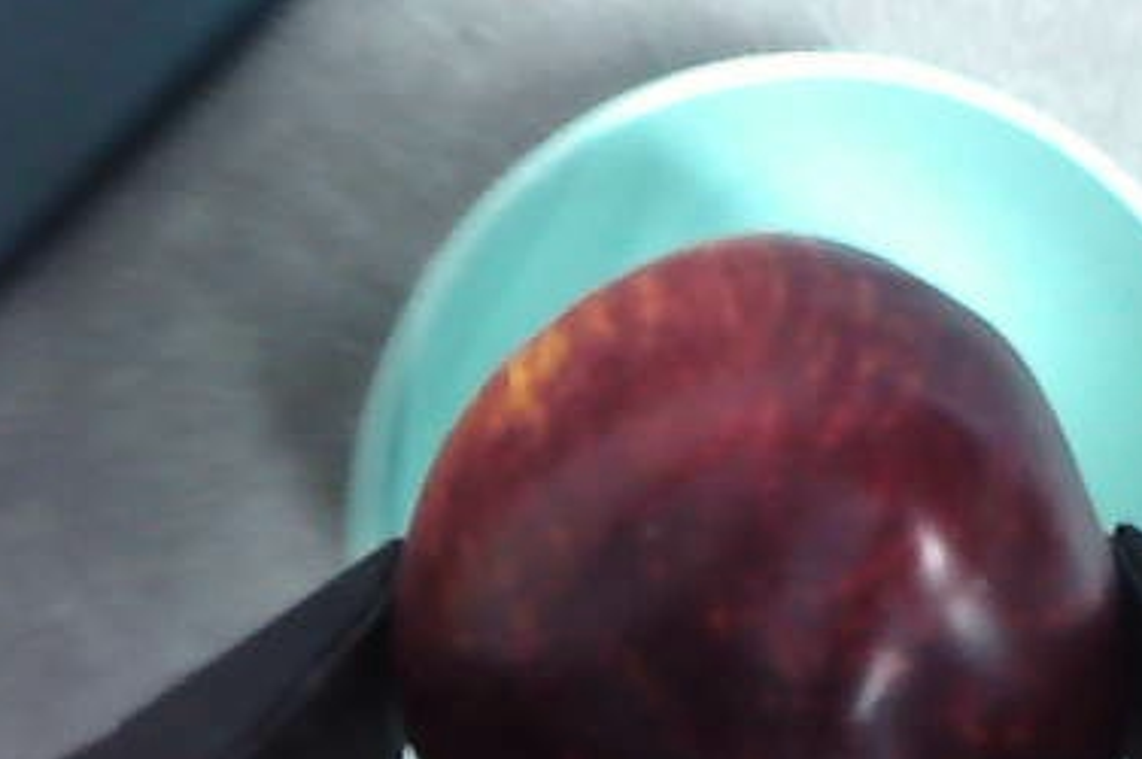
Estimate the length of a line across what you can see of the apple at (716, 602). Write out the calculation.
True size ≈ 5.4 cm
Edge pixels: (396, 602), (1116, 602)
Size in pixels = 1116 − 396 = 720 px
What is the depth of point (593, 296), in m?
0.110
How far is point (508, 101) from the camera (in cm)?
24.2
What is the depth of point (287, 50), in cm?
24.0
